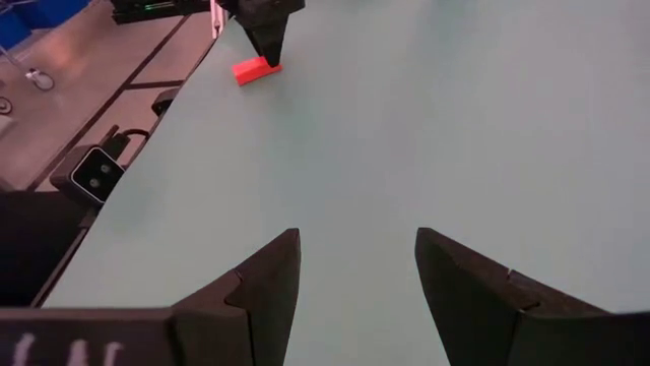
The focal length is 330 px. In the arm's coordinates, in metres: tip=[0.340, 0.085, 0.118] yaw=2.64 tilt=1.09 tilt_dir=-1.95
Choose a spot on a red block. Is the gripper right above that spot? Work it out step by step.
Red block: pixel (254, 69)
Spot straight below the gripper: (390, 343)
Gap right in the image ≈ -0.121 m
Gap up in the image ≈ 0.311 m
Image right, in the arm's axes = (cos(yaw), sin(yaw)) = (cos(2.64), sin(2.64)) = (-0.877, 0.481)
Image up, in the arm's axes = (-sin(yaw), cos(yaw)) = (-0.481, -0.877)
Move = gap right × image right + gap up × image up = -0.121 × (-0.877, 0.481) + 0.311 × (-0.481, -0.877) = (-0.043, -0.331) m
Goal = tip + move = (0.340, 0.085) + (-0.043, -0.331) = (0.297, -0.246) m
Length of the move = √((-0.043)² + (-0.331)²) = 0.334 m
Lined up (within 0.02 m)? 0.334 ≥ 0.02, so no
